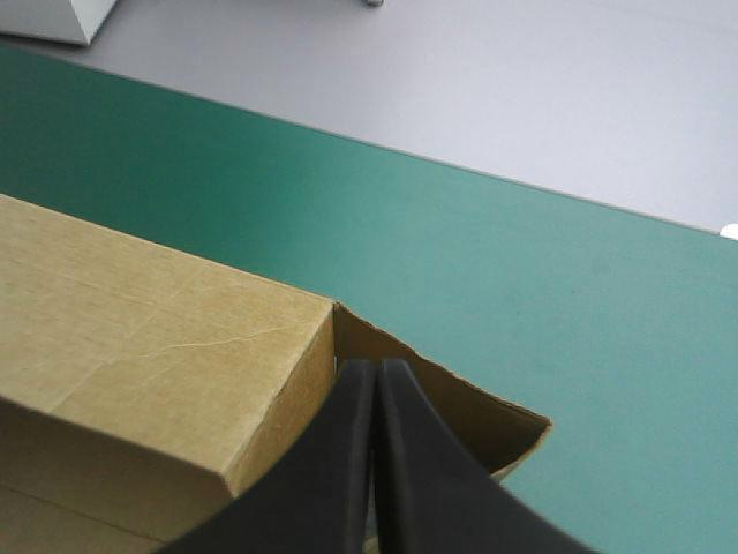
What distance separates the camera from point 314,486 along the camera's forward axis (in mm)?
73

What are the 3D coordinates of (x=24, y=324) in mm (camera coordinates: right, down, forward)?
(-126, 27, 211)

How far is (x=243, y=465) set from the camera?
7.34 inches

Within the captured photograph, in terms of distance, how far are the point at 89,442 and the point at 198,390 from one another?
0.037 m

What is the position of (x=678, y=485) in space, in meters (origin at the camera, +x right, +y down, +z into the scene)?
(0.216, 0.163, 0.399)

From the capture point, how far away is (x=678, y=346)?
0.455 meters

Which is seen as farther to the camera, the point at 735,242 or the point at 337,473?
the point at 735,242

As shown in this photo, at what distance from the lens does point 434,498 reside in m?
0.071

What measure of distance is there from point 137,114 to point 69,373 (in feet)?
1.340

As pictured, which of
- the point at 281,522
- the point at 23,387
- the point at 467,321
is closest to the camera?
the point at 281,522

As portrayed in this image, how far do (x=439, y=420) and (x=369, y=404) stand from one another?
1.3 centimetres

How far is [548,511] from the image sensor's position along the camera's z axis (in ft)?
1.262

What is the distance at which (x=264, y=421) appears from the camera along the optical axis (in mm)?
195

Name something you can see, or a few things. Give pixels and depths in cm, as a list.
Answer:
- wall [150, 335]: 21.4 cm

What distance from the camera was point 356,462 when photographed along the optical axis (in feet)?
0.265

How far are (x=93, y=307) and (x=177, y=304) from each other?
0.099ft

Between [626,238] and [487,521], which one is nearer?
[487,521]

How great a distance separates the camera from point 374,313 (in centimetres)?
45.2
